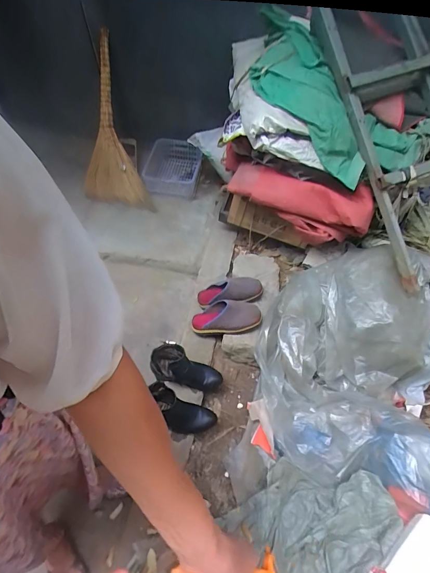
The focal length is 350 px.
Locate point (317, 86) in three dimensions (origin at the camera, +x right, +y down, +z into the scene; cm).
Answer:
(34.1, -66.7, 117.0)

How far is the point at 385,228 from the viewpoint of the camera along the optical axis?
130.4 cm

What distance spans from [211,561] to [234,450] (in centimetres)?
74.4

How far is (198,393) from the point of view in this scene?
114.4 centimetres

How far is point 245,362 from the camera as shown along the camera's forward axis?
1.234 meters

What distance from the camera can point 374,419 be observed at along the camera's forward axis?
1.126 metres

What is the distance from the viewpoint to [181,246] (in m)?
1.614

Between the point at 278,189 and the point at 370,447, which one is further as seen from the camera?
the point at 278,189

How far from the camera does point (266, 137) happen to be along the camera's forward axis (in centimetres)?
108.7

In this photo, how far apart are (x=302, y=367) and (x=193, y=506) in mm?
859

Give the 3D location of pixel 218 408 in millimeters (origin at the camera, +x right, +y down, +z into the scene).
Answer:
(10, 402, 1157)

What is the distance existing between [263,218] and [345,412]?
29.24 inches

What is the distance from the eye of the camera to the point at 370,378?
1.171 metres

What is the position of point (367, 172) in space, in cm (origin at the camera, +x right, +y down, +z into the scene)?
(50.3, -37.5, 116.0)

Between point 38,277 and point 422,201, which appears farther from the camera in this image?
point 422,201

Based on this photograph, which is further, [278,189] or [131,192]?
[131,192]

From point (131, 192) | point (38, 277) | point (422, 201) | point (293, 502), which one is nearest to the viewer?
point (38, 277)

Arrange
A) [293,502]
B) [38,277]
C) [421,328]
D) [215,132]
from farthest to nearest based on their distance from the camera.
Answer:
1. [215,132]
2. [421,328]
3. [293,502]
4. [38,277]

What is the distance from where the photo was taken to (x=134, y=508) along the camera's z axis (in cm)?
114.3

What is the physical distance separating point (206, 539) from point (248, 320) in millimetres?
861

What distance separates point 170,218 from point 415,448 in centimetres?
134.3

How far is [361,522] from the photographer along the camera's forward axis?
0.976m

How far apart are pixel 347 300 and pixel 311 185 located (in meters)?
0.410
